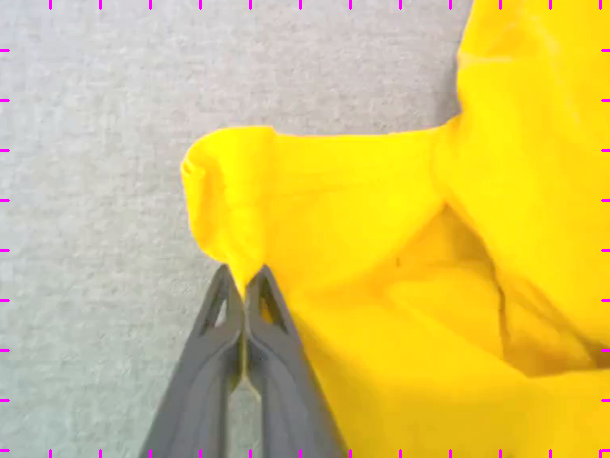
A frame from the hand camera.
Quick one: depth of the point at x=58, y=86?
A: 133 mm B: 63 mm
A

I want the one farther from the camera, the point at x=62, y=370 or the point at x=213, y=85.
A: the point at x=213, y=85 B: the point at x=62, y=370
A

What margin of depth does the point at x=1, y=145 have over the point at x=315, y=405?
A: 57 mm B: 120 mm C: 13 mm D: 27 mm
A

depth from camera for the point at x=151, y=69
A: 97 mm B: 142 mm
B

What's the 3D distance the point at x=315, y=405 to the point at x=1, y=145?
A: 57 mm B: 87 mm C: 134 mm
C

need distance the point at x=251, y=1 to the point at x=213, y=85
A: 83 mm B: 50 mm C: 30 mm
B

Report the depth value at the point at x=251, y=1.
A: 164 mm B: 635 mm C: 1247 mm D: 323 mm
A

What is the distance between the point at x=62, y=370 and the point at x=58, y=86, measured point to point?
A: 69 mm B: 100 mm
B

